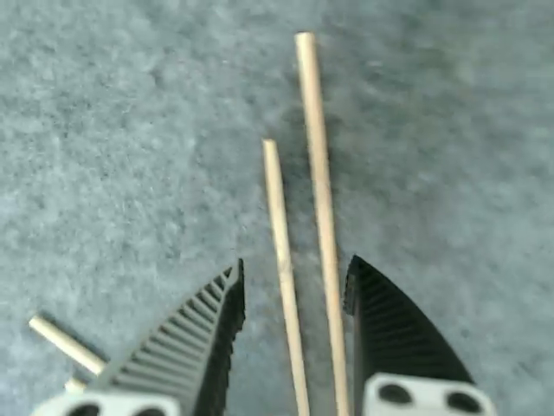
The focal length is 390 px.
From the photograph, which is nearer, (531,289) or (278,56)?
(278,56)

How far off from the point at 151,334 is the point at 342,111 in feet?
0.334

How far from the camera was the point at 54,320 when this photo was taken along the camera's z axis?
0.169 metres

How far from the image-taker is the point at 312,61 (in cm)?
14.0

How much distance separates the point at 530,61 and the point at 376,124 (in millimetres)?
62

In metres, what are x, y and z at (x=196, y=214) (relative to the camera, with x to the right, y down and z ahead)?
(-0.032, 0.002, 0.157)

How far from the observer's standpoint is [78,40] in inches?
5.28

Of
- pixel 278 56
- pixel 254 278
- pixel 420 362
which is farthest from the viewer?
pixel 254 278

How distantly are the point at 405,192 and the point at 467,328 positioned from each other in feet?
0.253

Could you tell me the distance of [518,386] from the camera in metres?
0.200

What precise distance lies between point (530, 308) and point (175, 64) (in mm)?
189

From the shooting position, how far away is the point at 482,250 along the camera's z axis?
0.171 metres

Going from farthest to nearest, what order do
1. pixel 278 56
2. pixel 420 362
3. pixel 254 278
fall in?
pixel 254 278 → pixel 278 56 → pixel 420 362

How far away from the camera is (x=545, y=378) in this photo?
0.199 metres

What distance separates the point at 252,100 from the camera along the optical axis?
14.4 cm

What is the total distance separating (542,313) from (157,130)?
0.629 ft

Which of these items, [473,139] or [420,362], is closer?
[420,362]

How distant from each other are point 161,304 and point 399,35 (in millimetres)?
143

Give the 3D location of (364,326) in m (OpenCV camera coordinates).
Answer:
(0.021, 0.028, 0.092)

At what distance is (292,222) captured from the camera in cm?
16.1

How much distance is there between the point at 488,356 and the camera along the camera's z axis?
0.628ft

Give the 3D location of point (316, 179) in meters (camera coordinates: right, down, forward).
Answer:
(0.016, -0.011, 0.153)

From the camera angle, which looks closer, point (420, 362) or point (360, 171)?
point (420, 362)
